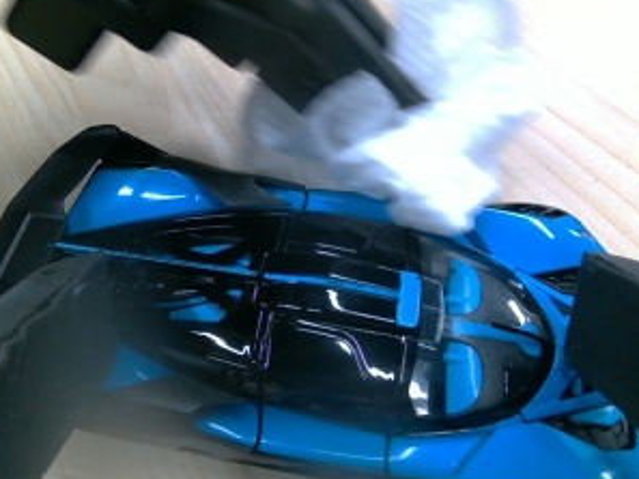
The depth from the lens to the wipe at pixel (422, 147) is 106 mm.
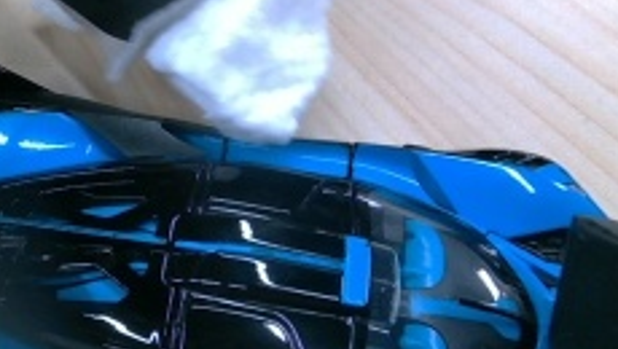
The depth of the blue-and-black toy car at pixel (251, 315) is 87 mm.
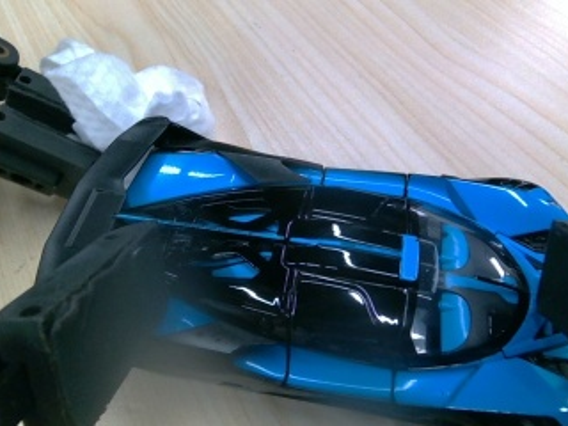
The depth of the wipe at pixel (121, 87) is 124 mm.
